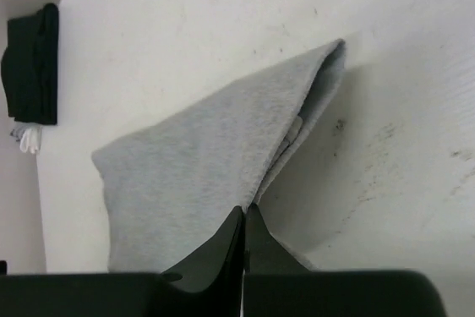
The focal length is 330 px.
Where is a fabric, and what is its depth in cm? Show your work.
Pixel: (30, 57)
Edges: (28, 121), (30, 15)
Apparent size = sqrt((30 - 28)**2 + (121 - 15)**2) = 106 px
Real size ~ 19.7 cm
Distance from the camera = focal length * real size / apparent size = 330 * 19.7 / 106 = 61.3 cm
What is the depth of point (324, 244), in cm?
21.9
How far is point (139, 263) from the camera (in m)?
0.349
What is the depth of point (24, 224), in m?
0.734
